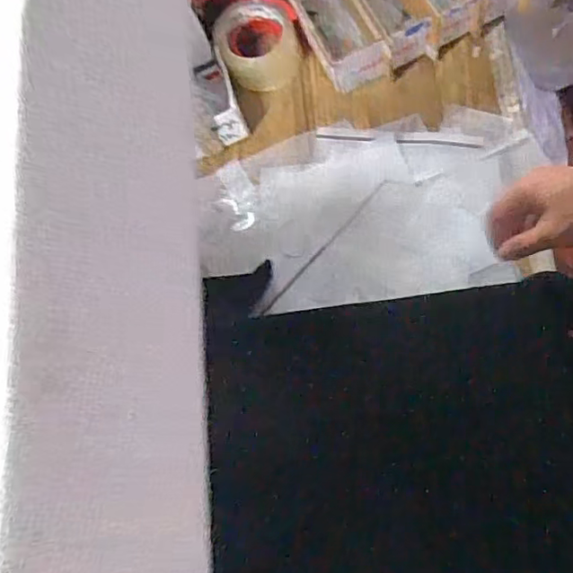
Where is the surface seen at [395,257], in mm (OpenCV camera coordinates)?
(138, -35, 652)

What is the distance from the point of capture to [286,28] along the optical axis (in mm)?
734

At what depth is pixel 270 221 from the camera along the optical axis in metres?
0.699

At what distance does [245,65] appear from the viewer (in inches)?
28.80

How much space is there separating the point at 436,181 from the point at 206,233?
0.289 meters

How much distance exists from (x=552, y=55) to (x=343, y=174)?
843mm

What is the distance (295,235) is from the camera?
0.684 m

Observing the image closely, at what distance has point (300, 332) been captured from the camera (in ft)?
1.688

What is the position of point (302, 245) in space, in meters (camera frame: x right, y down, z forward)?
(0.028, -0.048, 0.677)

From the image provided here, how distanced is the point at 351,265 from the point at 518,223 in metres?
0.235

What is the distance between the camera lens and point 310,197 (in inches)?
27.28

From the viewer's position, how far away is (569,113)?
1.393 m

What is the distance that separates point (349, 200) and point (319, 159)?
7.4 centimetres

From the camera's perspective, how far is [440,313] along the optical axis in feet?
1.648

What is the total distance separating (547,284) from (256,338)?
0.282 meters

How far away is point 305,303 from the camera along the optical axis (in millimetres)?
654

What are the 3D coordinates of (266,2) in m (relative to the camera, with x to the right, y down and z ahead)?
(-0.013, -0.368, 0.753)

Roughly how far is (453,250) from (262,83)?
34.4 centimetres
